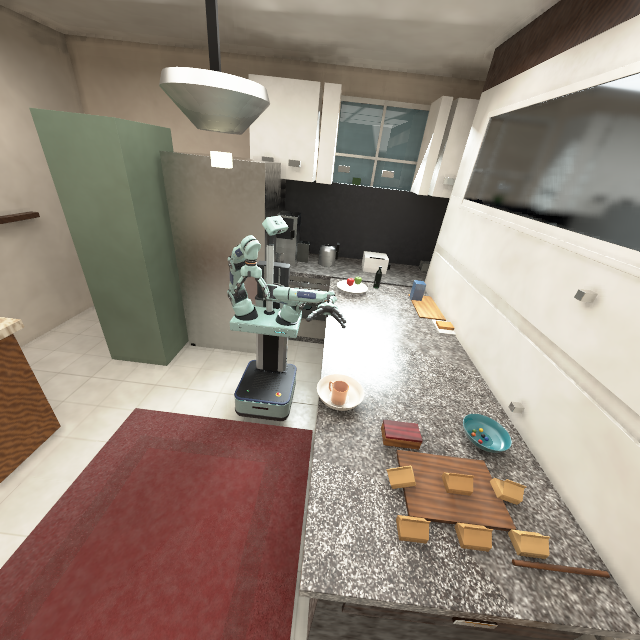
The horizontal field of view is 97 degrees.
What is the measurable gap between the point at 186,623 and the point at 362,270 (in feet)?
10.394

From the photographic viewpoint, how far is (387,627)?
3.889 ft

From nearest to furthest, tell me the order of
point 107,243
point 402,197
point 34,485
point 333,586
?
point 333,586, point 34,485, point 107,243, point 402,197

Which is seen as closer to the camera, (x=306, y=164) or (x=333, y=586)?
(x=333, y=586)

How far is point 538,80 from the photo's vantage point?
169.0cm

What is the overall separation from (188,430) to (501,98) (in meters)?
3.524

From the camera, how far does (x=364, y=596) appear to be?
86.0 cm

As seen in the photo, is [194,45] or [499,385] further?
[194,45]

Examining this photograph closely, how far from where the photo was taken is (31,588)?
4.737ft

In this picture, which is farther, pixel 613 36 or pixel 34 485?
pixel 34 485

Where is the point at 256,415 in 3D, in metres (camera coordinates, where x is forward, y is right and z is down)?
(2.458, -0.553, 0.832)

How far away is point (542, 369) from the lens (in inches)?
54.28

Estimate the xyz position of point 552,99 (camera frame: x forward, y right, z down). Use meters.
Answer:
(1.533, 1.263, -1.198)

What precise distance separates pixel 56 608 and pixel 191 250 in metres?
2.528

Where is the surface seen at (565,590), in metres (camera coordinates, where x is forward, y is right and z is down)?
(0.922, 0.803, 0.884)

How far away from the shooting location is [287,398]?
2.432 metres

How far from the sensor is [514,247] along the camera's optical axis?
1701 millimetres

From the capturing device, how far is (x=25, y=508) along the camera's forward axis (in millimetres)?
1762

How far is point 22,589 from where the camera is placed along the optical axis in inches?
56.60

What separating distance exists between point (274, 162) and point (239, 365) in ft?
7.046

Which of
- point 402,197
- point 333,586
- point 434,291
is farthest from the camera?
point 402,197

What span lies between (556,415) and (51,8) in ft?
15.759

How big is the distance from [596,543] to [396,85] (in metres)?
3.991
